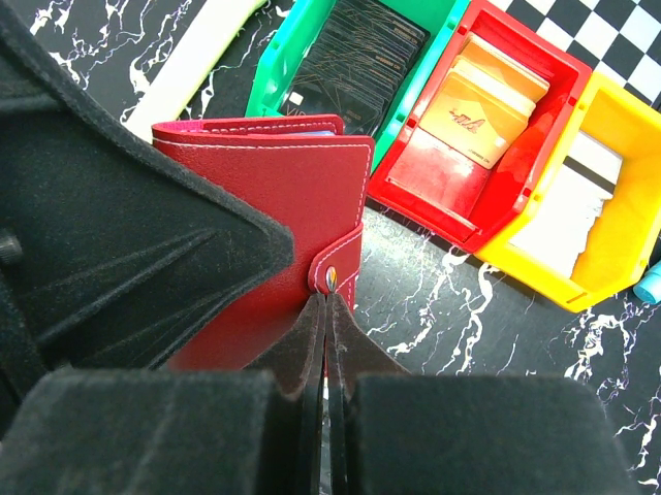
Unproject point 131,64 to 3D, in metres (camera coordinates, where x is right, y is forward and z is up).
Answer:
(-0.186, 0.373, 0.174)

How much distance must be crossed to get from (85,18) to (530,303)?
20.14 inches

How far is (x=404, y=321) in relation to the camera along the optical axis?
0.401 meters

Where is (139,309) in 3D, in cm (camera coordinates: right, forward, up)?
(-4.7, 9.9, -1.4)

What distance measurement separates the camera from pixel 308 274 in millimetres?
150

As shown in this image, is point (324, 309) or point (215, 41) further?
point (215, 41)

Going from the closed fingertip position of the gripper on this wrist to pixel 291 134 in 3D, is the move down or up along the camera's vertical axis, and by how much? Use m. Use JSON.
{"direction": "up", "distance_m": 0.059}

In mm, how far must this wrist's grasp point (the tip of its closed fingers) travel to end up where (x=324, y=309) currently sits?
22

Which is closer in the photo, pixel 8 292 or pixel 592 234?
pixel 8 292

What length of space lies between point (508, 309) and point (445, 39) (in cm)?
26.3

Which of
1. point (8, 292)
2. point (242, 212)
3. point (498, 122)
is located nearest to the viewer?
point (8, 292)

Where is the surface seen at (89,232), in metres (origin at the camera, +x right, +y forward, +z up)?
(-0.050, 0.084, 0.004)

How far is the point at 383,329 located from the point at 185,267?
316mm

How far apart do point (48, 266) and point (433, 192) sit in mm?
362

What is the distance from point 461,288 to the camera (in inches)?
16.06

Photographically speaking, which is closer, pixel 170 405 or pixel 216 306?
pixel 170 405

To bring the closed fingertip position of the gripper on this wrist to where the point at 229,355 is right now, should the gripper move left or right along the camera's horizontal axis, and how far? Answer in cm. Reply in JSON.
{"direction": "left", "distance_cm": 3.3}

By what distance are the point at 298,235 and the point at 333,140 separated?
0.111 feet

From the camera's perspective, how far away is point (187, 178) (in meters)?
0.091

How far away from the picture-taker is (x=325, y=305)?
132mm

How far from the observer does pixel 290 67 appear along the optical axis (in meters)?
0.362

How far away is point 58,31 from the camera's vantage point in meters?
0.366

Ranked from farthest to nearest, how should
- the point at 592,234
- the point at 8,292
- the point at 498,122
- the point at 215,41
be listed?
the point at 592,234 > the point at 498,122 > the point at 215,41 > the point at 8,292

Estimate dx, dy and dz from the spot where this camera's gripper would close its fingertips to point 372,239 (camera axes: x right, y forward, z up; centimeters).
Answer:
(4.2, 24.9, 3.1)

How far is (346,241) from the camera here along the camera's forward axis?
0.157 meters

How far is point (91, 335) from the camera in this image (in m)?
0.092

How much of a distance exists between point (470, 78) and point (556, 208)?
0.154 m
